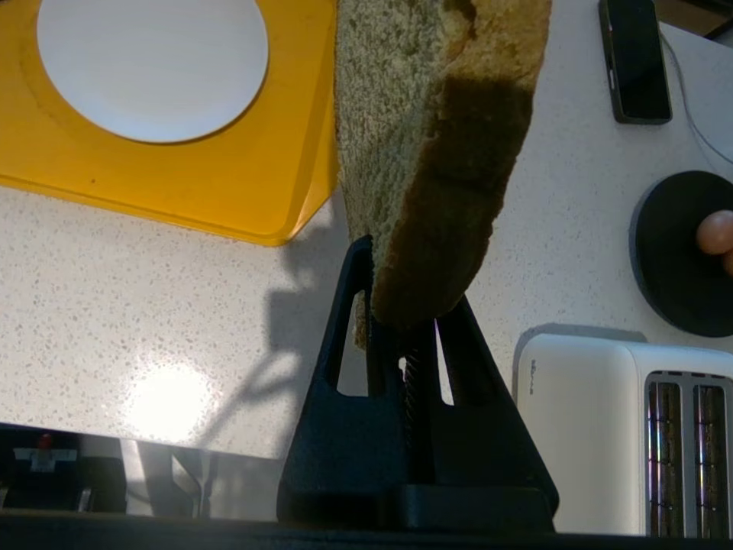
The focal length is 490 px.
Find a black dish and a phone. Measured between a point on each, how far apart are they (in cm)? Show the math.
Black dish: at (665, 276), depth ≈ 52.7 cm
Phone: at (634, 61), depth ≈ 56.3 cm
Gap across the image ≈ 25.0 cm
Depth gap = 56.3 - 52.7 = 3.6 cm
Distance = √(gap across the image² + depth gap²) = √(25.0² + 3.6²) = 25.3 cm
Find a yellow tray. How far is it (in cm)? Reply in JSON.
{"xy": [85, 176], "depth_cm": 43.6}
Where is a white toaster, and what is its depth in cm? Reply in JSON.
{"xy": [627, 428], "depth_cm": 36.6}
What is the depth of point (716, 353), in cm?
38.6
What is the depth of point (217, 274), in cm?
45.6
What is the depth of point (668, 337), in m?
0.53
